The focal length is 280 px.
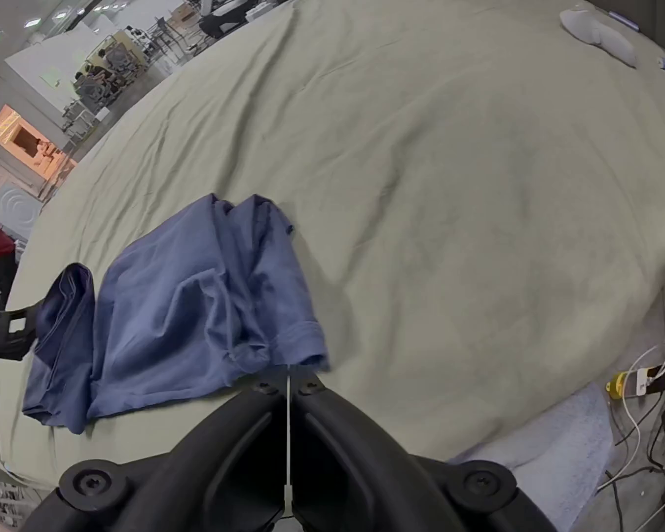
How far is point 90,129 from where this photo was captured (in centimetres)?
393.3

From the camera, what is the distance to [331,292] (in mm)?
175

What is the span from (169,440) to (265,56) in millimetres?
581

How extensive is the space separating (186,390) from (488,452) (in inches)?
7.61

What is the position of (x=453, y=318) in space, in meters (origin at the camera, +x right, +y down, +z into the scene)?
(0.067, 0.028, 0.145)

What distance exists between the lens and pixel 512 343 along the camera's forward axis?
0.13m

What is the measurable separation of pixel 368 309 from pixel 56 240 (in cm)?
77.6

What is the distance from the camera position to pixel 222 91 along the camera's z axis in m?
0.40

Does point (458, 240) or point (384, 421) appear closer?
point (384, 421)

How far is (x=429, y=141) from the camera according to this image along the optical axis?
20.3 centimetres

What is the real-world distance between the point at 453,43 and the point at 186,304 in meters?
0.40

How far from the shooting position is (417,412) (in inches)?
5.02

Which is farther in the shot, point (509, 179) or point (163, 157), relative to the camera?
point (163, 157)

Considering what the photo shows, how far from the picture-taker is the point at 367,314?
6.34 inches

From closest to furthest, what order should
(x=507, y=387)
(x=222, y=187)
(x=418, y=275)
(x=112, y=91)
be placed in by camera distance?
(x=507, y=387), (x=418, y=275), (x=222, y=187), (x=112, y=91)

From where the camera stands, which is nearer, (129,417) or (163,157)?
(129,417)

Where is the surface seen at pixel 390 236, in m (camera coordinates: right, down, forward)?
(0.038, -0.019, 0.179)

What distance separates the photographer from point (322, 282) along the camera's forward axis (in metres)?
0.18

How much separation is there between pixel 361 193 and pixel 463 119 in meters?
0.12

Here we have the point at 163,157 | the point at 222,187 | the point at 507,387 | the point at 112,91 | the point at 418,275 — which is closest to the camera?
the point at 507,387

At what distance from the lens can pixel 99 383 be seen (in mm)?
198

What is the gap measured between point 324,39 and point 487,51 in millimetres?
263

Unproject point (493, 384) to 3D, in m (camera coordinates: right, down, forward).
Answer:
(0.083, 0.059, 0.121)
